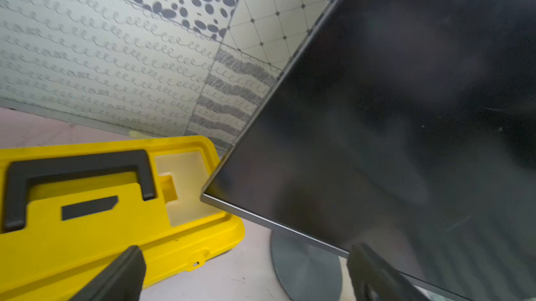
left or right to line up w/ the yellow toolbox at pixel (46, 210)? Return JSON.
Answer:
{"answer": "left"}
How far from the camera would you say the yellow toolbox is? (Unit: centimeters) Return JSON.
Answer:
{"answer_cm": 20.6}
